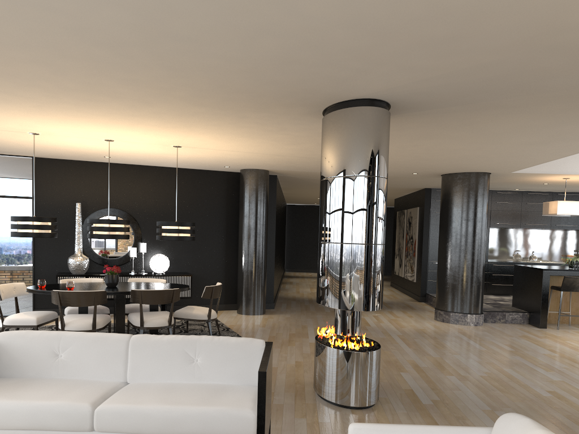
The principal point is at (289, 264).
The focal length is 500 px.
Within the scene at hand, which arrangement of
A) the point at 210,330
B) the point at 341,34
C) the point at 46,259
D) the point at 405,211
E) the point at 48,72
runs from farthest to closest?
the point at 405,211
the point at 46,259
the point at 210,330
the point at 48,72
the point at 341,34

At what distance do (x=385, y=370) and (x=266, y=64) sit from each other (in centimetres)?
372

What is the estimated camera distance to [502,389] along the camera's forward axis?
206 inches

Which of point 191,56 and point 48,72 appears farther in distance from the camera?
point 48,72

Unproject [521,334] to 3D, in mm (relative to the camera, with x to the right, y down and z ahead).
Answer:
(3860, 1156, 8301)

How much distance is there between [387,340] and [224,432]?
4.93 meters

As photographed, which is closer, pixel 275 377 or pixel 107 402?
pixel 107 402

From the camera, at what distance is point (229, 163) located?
8545 mm

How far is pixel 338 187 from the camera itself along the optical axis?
4453mm

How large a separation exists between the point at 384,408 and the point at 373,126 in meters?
2.51

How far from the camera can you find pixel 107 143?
22.9 ft

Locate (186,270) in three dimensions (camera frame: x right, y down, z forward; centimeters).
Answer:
(-197, 12, 957)

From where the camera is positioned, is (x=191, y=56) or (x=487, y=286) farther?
(x=487, y=286)

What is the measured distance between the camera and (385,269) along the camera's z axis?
65.7ft

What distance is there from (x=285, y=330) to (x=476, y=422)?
4.16 metres

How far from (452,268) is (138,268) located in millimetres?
5759

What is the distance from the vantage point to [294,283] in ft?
51.5

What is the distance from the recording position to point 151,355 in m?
3.51

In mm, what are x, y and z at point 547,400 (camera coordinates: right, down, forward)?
(2517, 1331, 4878)

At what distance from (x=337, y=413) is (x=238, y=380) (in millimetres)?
1265

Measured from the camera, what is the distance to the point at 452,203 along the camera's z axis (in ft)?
29.7

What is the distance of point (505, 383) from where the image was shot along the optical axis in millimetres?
5430

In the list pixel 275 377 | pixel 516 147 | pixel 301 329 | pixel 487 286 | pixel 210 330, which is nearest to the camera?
pixel 275 377
